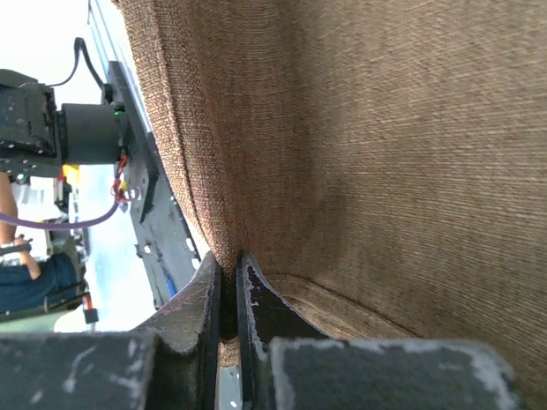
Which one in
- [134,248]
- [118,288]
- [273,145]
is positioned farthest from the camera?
[118,288]

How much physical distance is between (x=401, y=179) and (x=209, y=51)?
7.4 cm

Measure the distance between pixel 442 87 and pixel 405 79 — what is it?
1.2cm

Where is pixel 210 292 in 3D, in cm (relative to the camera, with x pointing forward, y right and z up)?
(9.9, -1.7, -2.3)

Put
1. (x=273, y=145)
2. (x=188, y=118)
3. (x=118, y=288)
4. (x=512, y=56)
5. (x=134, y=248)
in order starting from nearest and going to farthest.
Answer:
(x=512, y=56) → (x=188, y=118) → (x=273, y=145) → (x=134, y=248) → (x=118, y=288)

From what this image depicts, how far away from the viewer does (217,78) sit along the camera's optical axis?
124mm

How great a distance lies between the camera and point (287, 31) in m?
0.140

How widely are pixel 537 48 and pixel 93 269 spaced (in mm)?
762

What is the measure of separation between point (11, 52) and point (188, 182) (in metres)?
0.626

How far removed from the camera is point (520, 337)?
10.2 centimetres

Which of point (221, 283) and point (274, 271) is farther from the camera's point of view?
point (274, 271)

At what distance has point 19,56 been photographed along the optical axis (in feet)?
1.876

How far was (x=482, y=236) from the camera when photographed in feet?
0.355

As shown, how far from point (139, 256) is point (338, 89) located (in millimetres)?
301

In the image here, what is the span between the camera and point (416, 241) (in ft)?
0.413

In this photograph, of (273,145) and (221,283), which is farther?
(273,145)

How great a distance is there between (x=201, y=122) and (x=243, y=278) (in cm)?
5.0

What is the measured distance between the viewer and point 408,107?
0.395ft

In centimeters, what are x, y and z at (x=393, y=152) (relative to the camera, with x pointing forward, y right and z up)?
(12.7, 3.9, 1.7)

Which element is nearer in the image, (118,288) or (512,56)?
(512,56)

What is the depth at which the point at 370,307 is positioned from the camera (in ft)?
0.478

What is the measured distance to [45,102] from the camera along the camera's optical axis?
340 millimetres

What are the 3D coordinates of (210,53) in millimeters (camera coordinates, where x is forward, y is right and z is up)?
(121, -20, 49)
